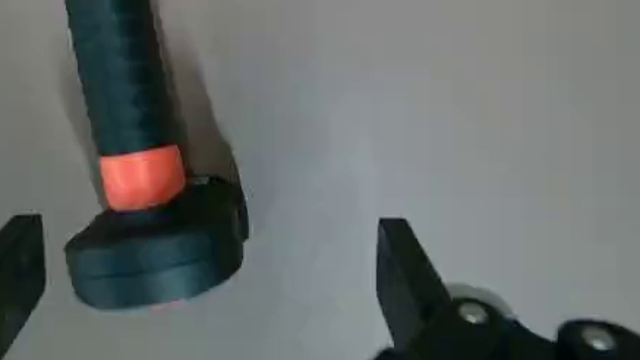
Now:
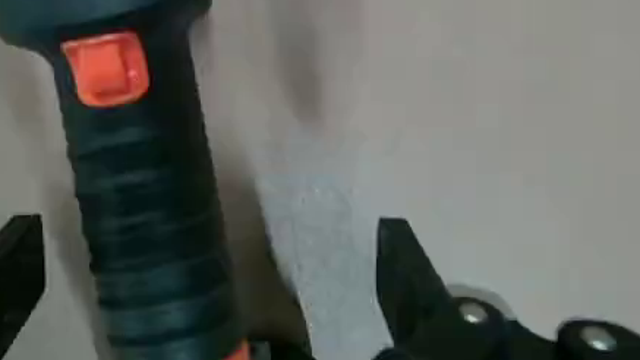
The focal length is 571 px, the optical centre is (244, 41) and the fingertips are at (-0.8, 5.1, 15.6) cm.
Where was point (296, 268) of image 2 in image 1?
[229, 128]
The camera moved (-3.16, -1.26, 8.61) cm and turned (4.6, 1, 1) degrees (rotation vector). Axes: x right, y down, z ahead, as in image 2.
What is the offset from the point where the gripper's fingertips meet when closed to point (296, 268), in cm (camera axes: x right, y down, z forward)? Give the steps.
In image 1: (229, 128)
Lens distortion: small
Without the rotation = (229, 128) rotated by (-4.6, -1, -1) degrees = (221, 176)
Disparity in y = 176 - 268 = -92 px
Pixels from centre = 176 - 41 = 135 px
Depth = (focal length × move down - pixels from centre × move ahead) / disparity = (571 × (-1.26) - 135 × 8.61) / (-92) = (-719.46 - 1162.35) / (-92) = -1881.81 / (-92) = 20.5 cm
Right of the camera = (x - centre x) × depth / focal length = (296 - 244) × 20.5 / 571 = 1.9 cm
Down from the camera = (y - centre y) × depth / focal length = (268 - 41) × 20.5 / 571 = 8.1 cm
From the fingertips = (right, down, depth) - fingertips = (1.9, 8.1, 20.5) - (-0.8, 5.1, 15.6) = (2.7, 3.0, 4.9) cm
Would the fingertips close on that exact spot? no
